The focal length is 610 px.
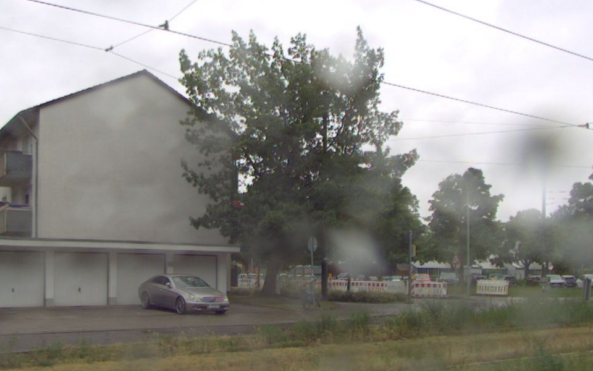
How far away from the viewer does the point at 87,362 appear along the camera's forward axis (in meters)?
9.08

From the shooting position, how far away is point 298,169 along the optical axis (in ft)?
98.1

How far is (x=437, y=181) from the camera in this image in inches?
1928

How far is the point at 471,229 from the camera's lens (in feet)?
155

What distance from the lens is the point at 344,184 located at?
27024 mm

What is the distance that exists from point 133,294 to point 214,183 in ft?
36.4

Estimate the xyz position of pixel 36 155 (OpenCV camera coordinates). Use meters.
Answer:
(-12.68, -1.53, 28.61)

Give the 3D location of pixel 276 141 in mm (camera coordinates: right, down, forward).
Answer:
(-1034, -1990, 29519)

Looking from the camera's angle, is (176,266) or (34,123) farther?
(34,123)

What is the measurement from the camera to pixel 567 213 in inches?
2001

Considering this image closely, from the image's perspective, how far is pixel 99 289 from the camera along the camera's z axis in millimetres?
24182

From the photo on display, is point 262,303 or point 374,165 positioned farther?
point 374,165

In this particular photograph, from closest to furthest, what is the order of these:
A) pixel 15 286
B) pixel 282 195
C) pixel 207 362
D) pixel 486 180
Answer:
pixel 207 362 < pixel 15 286 < pixel 282 195 < pixel 486 180

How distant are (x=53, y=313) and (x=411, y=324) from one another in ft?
35.8

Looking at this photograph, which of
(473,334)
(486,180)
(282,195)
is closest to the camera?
(473,334)

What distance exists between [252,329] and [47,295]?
1324 centimetres

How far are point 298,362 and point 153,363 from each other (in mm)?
2311

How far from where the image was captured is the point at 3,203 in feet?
93.4

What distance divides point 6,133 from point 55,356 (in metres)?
28.0

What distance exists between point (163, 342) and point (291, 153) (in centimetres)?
2054

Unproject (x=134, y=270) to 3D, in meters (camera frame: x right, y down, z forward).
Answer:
(-6.94, 3.45, 25.25)

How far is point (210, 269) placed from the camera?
2777 cm

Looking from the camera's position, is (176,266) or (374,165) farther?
(374,165)
